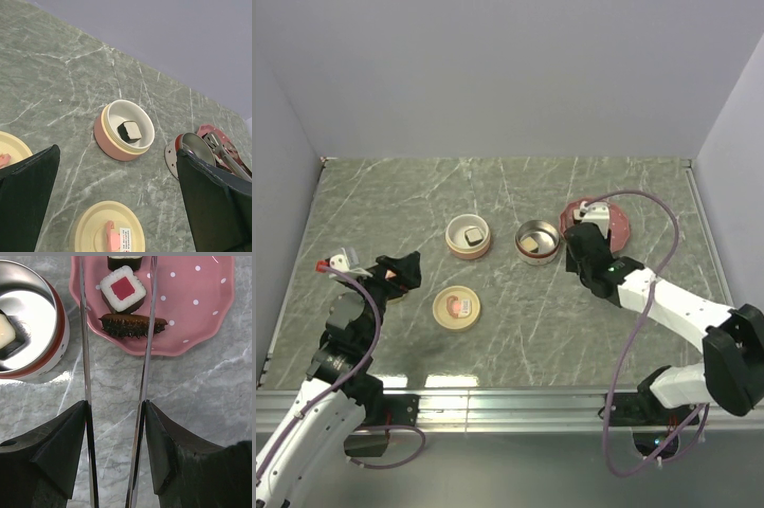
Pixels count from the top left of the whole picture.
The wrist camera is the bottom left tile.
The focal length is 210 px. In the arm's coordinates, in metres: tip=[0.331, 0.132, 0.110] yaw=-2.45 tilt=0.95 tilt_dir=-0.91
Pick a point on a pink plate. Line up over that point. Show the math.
Pink plate: at (197, 303)
Where the gripper would land: (115, 402)
Error right in the picture ≈ 0.100 m
Error up in the picture ≈ 0.122 m
Picture right, in the arm's axes = (cos(yaw), sin(yaw)) = (cos(-2.45), sin(-2.45)) = (-0.770, -0.638)
Picture up, in the arm's axes = (-sin(yaw), cos(yaw)) = (0.638, -0.770)
Move = error right · picture right + error up · picture up = 0.100 · (-0.770, -0.638) + 0.122 · (0.638, -0.770) = (0.001, -0.158) m
Goal = tip + move = (0.331, 0.132) + (0.001, -0.158) = (0.332, -0.026) m
Length of the move = √(0.001² + (-0.158)²) = 0.158 m
Lined up already (within 0.02 m)? 0.158 ≥ 0.02, so no
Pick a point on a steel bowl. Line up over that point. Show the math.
Steel bowl: at (55, 350)
Where the gripper would land: (115, 402)
Error right in the picture ≈ -0.060 m
Error up in the picture ≈ 0.054 m
Picture right, in the arm's axes = (cos(yaw), sin(yaw)) = (cos(-2.45), sin(-2.45)) = (-0.770, -0.638)
Picture up, in the arm's axes = (-sin(yaw), cos(yaw)) = (0.638, -0.770)
Move = error right · picture right + error up · picture up = -0.060 · (-0.770, -0.638) + 0.054 · (0.638, -0.770) = (0.081, -0.003) m
Goal = tip + move = (0.331, 0.132) + (0.081, -0.003) = (0.412, 0.129) m
Length of the move = √(0.081² + (-0.003)²) = 0.081 m
Lined up already (within 0.02 m)? 0.081 ≥ 0.02, so no
